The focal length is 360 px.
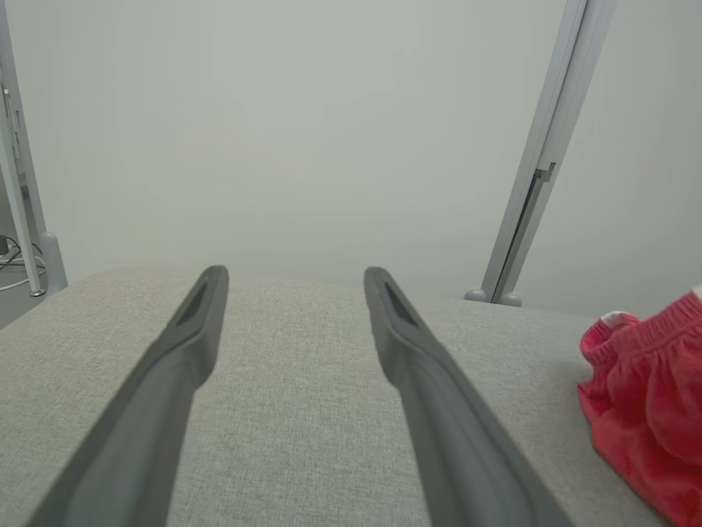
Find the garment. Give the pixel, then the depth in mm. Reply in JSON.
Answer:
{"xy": [680, 396], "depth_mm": 235}

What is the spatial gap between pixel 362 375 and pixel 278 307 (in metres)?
0.133

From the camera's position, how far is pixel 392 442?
25.5 centimetres

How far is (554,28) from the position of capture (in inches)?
23.08

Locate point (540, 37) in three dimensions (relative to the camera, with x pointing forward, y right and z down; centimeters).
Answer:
(59.2, 29.8, -35.8)

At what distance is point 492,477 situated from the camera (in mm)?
58

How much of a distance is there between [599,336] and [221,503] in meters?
0.314

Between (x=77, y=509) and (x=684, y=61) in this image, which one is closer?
(x=77, y=509)

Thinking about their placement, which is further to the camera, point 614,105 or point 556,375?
point 614,105

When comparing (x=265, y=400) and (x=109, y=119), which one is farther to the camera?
(x=109, y=119)

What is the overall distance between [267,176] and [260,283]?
1.068ft

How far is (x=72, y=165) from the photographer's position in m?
0.707

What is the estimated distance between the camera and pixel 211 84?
63.0 centimetres

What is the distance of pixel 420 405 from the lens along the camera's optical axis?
0.071 m

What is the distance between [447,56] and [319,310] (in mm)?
483

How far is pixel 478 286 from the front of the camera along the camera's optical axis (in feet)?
2.597

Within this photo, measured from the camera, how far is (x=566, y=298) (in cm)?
79.9

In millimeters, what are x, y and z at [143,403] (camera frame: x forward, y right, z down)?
(60, -37, 25)
